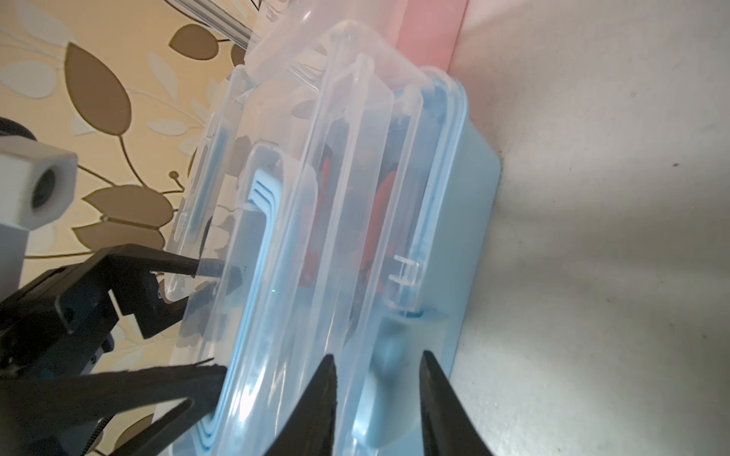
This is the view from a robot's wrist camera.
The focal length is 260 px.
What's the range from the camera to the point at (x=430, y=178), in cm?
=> The camera is 11 cm from the point at (x=430, y=178).
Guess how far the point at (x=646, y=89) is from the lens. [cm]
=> Depth: 12 cm.
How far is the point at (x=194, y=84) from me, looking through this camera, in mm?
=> It's about 616 mm away.
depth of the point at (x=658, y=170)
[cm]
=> The depth is 11 cm.
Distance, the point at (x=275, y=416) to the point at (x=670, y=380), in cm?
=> It comes to 16 cm.
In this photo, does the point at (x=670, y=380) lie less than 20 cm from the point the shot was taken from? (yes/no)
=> Yes
